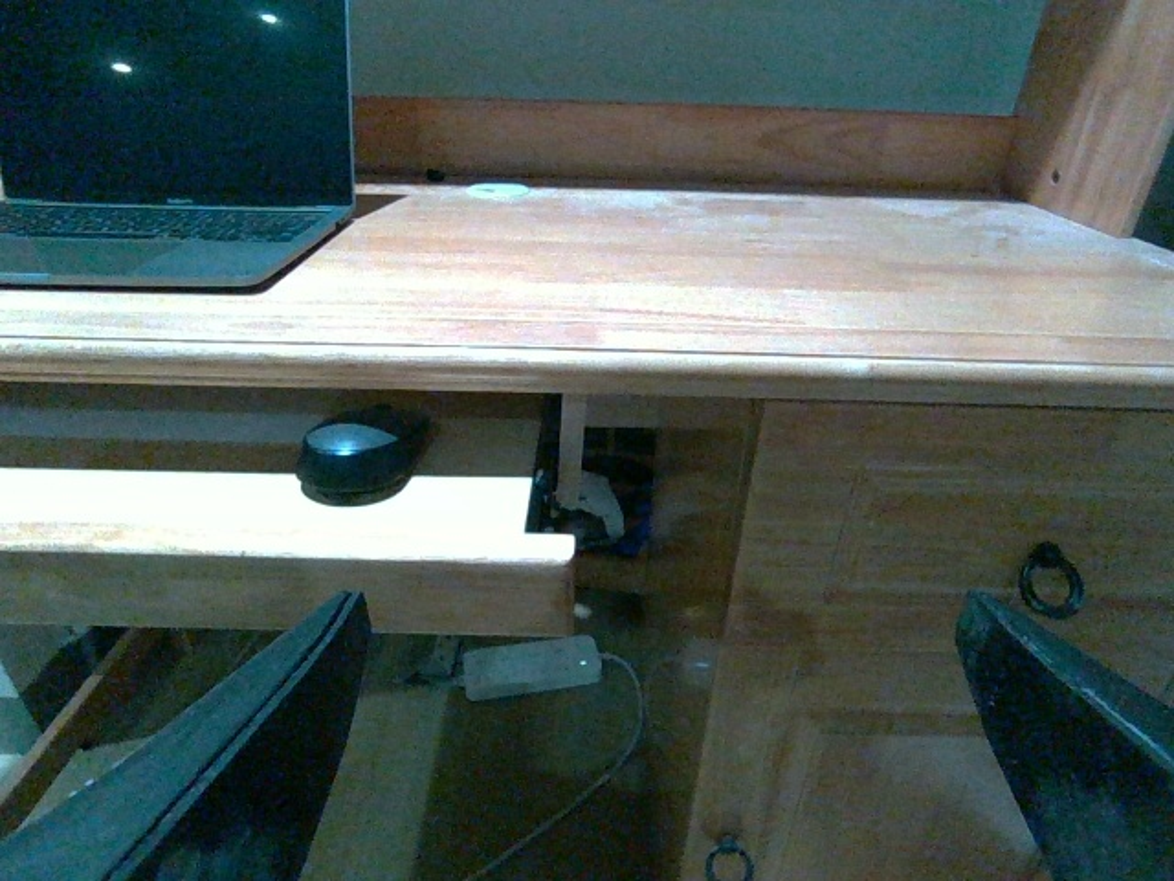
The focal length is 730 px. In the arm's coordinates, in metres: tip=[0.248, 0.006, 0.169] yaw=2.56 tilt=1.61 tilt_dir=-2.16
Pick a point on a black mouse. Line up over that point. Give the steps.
Black mouse: at (360, 454)
Spot straight below the gripper: below the image
Error right in the image: about -0.113 m
Error up in the image: about 0.212 m
Image right, in the arm's axes = (cos(yaw), sin(yaw)) = (cos(2.56), sin(2.56)) = (-0.836, 0.549)
Image up, in the arm's axes = (-sin(yaw), cos(yaw)) = (-0.549, -0.836)
Move = error right * image right + error up * image up = -0.113 * (-0.836, 0.549) + 0.212 * (-0.549, -0.836) = (-0.022, -0.239) m
New position = tip + move = (0.248, 0.006) + (-0.022, -0.239) = (0.226, -0.233) m
Length of the move = sqrt((-0.022)^2 + (-0.239)^2) = 0.240 m
Lined up before moving (within 0.02 m)? 0.240 >= 0.02, so no
